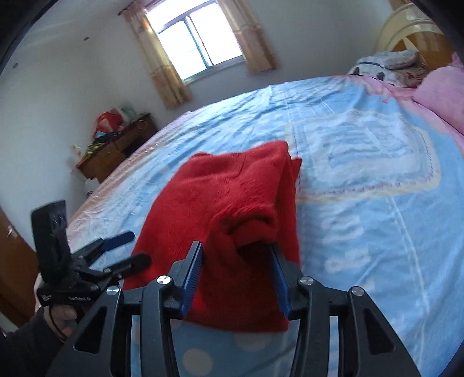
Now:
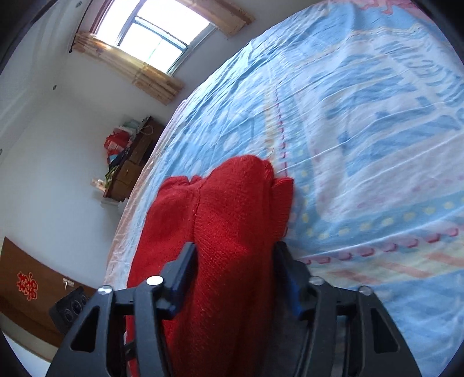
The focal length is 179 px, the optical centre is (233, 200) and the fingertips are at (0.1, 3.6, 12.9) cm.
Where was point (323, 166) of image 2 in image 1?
[318, 163]
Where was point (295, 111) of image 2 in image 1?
[304, 140]
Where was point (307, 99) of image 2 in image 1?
[313, 136]
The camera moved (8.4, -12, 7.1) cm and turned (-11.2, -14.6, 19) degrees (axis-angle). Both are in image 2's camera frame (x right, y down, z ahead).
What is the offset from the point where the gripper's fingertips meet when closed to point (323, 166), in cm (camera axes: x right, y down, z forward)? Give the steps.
Same point in image 1: (318, 163)
Lens distortion: too large to triangulate
Depth ≈ 11.3 cm
Right of the camera ≈ 6.3 cm
Down from the camera ≈ -2.3 cm
Offset = (right, down, depth) - fingertips = (6.3, -2.3, 11.3) - (0.1, 3.6, 12.9) = (6.2, -5.9, -1.6) cm
Between the fingers? no
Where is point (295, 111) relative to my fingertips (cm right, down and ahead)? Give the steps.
Same point in image 1: (304, 140)
Lens distortion: too large to triangulate
Depth ≈ 16.0 cm
Right of the camera ≈ 6.3 cm
Down from the camera ≈ -9.1 cm
Offset = (right, down, depth) - fingertips = (6.3, -9.1, 16.0) - (0.1, 3.6, 12.9) = (6.2, -12.7, 3.1) cm
Between the fingers? no
